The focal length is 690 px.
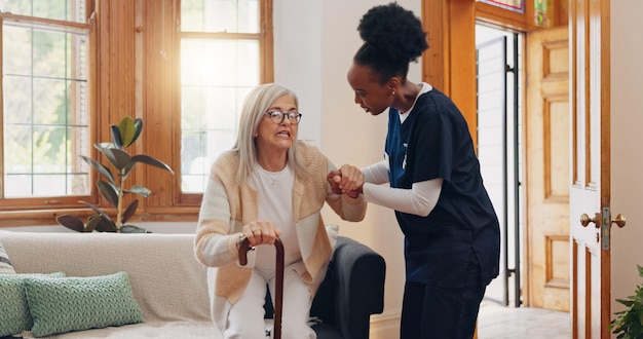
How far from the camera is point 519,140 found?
18.7 ft

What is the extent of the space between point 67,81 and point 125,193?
83 cm

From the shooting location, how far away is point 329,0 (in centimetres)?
382

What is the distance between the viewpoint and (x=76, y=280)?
2721 mm

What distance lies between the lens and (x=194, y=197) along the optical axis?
452cm

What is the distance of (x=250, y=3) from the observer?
4.55 meters

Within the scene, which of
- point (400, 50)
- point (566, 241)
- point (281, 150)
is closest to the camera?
point (400, 50)

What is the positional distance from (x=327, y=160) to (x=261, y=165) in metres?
0.26

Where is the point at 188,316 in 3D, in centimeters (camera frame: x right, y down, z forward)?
(-56, 62, 292)

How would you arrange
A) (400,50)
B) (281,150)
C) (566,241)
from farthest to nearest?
1. (566,241)
2. (281,150)
3. (400,50)

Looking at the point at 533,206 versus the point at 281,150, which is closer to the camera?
the point at 281,150

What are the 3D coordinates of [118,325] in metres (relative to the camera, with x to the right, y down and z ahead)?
(-0.81, 0.62, 2.75)

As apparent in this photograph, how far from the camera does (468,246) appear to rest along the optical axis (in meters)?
2.11

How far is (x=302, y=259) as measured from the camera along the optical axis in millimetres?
2514

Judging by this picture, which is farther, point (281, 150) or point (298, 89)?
point (298, 89)

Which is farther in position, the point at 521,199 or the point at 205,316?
the point at 521,199

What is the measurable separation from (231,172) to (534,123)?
144 inches

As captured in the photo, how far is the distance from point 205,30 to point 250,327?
2677mm

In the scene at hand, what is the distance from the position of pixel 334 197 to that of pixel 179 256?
821 mm

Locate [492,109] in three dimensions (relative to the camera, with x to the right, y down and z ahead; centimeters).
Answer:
(151, -53, 611)

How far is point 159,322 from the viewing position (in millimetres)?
2871

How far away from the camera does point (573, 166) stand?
10.2 ft

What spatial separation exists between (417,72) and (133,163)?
5.70ft
